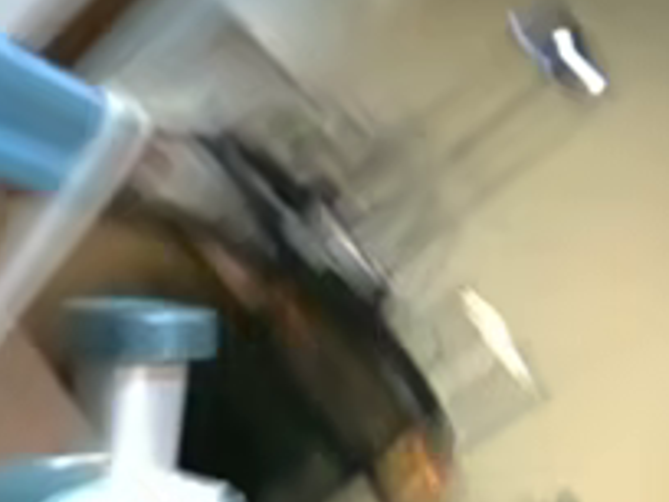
Looking at pixel (54, 129) and pixel (621, 109), the one further back is pixel (621, 109).
The direct distance between pixel (549, 257) and pixel (342, 438) works out to 0.93 meters.
Pixel (342, 438) sits 2.01 meters from the camera.
Pixel (460, 103) is at a depth of 2.63 meters.
Pixel (519, 388) lies at roughly 2.75 meters from the camera.
From where the picture was taken, pixel (637, 139) is about 2.75 meters away.
